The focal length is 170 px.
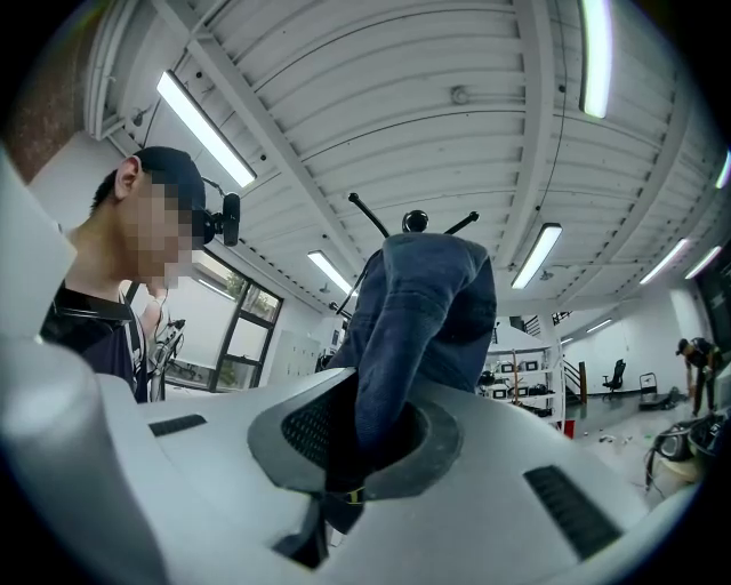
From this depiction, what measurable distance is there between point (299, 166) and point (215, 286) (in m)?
2.479

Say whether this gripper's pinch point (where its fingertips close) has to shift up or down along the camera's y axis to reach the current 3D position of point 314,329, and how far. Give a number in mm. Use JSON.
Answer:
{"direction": "down", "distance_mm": 1040}

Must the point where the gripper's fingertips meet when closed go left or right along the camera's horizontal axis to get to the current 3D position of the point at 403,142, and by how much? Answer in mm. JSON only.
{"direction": "right", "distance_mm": 311}

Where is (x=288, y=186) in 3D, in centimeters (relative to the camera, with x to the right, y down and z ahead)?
(-74.7, -101.3, 151.6)

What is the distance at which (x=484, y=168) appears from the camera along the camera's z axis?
106.1 cm

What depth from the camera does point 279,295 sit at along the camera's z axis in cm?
356.7

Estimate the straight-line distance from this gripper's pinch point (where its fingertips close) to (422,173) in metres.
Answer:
1.600

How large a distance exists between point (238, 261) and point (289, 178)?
6.989ft

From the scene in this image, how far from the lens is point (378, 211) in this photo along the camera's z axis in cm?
168.2

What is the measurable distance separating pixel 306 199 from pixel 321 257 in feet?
2.233

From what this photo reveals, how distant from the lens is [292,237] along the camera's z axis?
222.2 cm

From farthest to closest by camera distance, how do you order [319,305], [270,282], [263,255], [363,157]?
[319,305]
[270,282]
[263,255]
[363,157]

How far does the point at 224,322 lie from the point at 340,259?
231.2 centimetres

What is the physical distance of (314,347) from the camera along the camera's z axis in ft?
11.775

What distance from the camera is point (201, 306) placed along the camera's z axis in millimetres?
2177

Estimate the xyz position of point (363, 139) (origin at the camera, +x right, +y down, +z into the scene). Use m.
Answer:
(0.006, -1.118, 1.076)

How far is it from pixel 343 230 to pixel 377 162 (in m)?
0.855

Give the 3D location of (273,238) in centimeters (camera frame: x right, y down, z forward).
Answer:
(-129.0, -71.7, 229.2)

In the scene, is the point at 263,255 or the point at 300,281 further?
the point at 300,281

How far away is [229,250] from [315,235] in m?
1.648

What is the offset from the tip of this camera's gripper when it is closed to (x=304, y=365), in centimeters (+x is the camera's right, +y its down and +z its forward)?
(-120.0, 153.7, 319.4)

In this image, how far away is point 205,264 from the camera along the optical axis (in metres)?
2.240

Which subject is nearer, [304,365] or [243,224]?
[243,224]

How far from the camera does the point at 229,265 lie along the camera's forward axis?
2.608 m

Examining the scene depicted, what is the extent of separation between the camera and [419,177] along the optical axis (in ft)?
4.218

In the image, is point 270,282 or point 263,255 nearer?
point 263,255

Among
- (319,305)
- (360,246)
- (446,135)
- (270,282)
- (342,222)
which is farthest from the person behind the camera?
(319,305)
